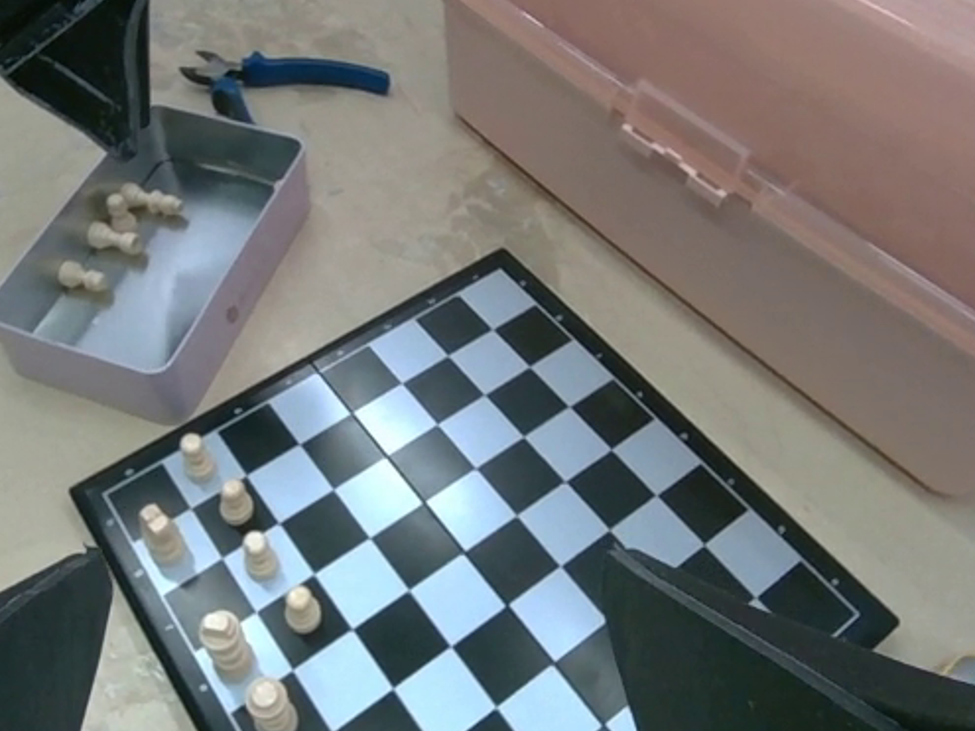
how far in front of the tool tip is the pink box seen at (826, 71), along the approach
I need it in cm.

About 26.4 centimetres.

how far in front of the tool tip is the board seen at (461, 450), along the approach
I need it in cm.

About 20.8 centimetres.

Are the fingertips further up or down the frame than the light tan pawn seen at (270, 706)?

Up.

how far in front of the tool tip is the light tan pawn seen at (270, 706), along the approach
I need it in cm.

About 6.6 centimetres.

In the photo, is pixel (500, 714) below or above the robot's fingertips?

Below.

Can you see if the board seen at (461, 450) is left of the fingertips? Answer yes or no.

No.

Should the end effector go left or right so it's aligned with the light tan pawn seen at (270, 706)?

Left.

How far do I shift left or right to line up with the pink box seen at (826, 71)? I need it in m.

Right by 0.202 metres.

